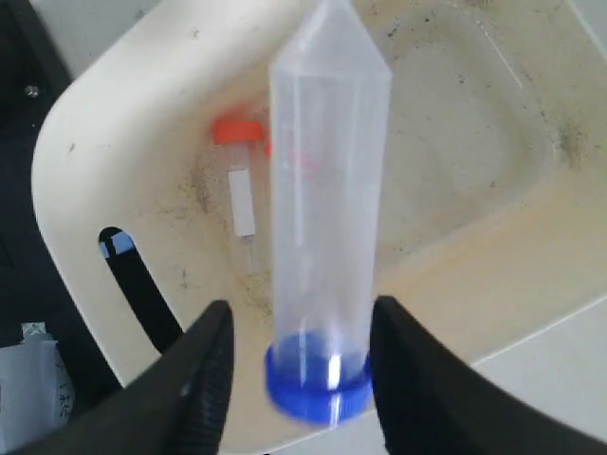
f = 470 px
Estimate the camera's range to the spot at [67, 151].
22.3 centimeters
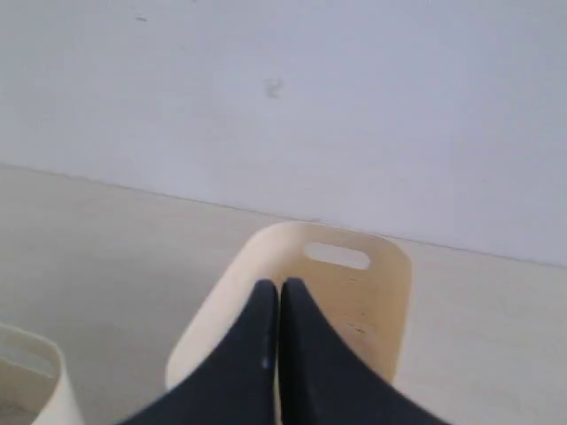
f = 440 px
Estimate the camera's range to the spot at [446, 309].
55.9 centimeters
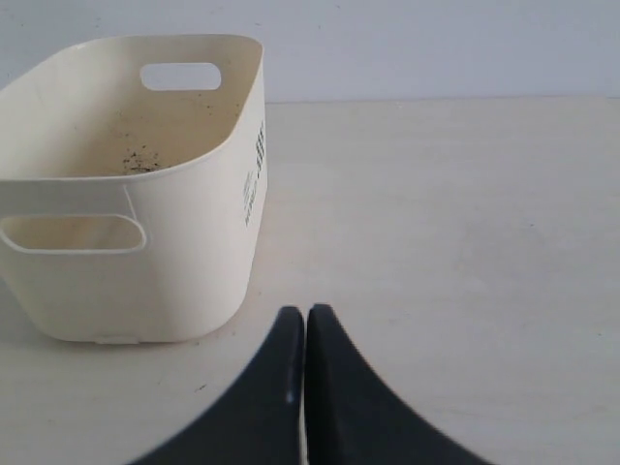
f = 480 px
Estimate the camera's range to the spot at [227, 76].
45.2 centimeters
